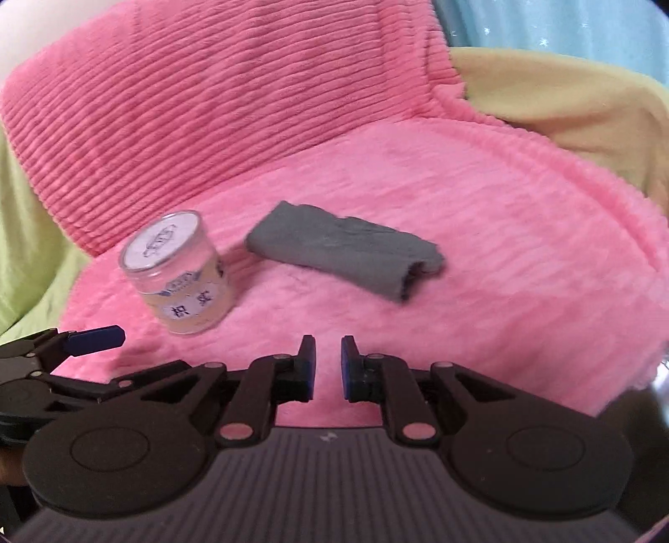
Estimate how far from the lens the spot at pixel (267, 277) is. Give it in inches.
=> 11.4in
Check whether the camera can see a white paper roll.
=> no
Give a pixel on any cloth, and its distance along the optical axis in inches.
=> (346, 250), 9.9in
Give a pixel on a jar, and its distance along the optical axis in inches.
=> (180, 275), 8.7in
